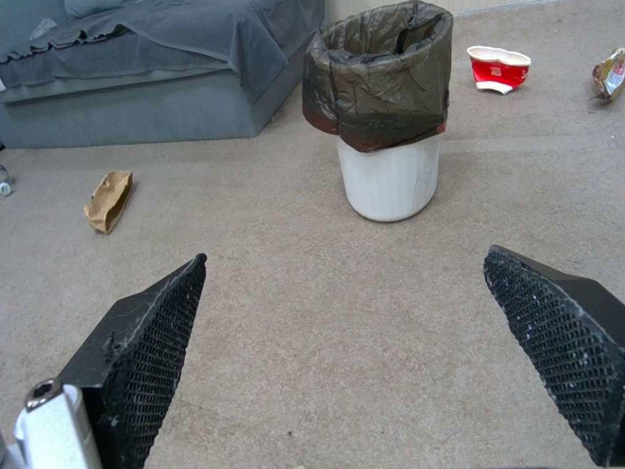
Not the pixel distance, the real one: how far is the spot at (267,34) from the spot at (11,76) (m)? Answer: About 1.136 m
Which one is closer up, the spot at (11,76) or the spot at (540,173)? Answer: The spot at (540,173)
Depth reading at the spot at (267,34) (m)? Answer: About 1.022 m
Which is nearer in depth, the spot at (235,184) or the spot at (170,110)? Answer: The spot at (235,184)
